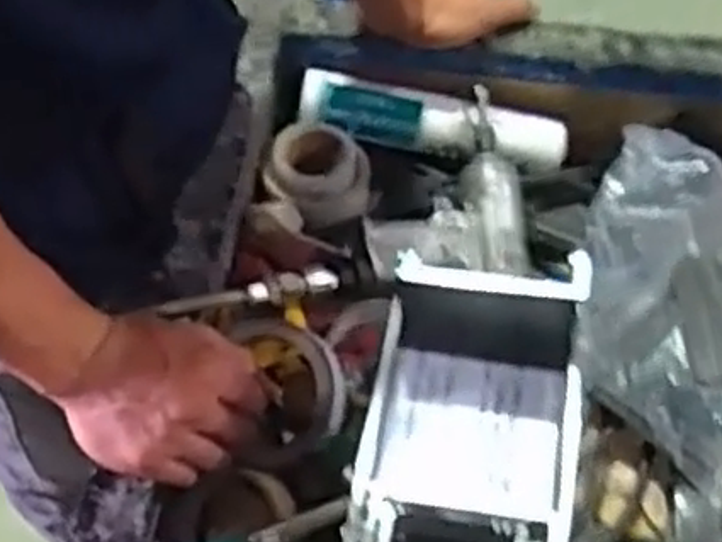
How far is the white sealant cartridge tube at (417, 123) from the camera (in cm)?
92.6
